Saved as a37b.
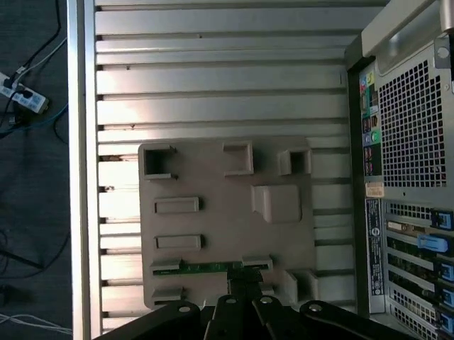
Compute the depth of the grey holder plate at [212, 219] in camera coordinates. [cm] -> Around 35.2 cm.
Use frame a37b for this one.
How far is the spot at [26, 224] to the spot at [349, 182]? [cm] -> Around 129.0 cm.
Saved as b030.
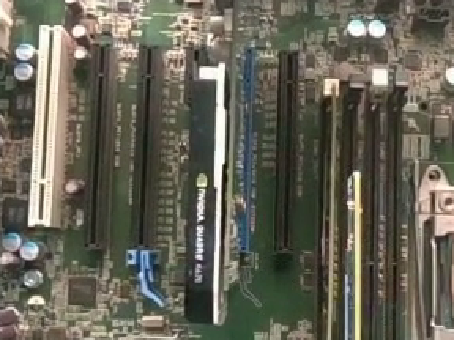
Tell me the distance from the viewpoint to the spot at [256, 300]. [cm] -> Around 27.4 cm.
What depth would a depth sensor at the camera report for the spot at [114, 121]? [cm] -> Around 28.5 cm.
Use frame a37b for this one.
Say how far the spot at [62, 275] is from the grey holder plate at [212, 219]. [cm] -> Around 110.8 cm.
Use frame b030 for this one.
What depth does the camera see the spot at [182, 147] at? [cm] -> Around 28.4 cm.
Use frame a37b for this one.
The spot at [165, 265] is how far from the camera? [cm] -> Around 32.7 cm.
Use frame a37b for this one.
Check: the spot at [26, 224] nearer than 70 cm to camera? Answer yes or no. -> No.
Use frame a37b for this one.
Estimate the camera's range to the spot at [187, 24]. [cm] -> Around 36.8 cm.
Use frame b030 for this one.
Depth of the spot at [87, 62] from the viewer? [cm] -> Around 29.2 cm.
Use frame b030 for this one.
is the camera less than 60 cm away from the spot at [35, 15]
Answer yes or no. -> Yes.
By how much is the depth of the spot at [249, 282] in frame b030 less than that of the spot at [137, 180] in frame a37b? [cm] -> 8.3 cm.
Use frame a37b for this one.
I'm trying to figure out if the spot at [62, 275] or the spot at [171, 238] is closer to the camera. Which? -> The spot at [171, 238].
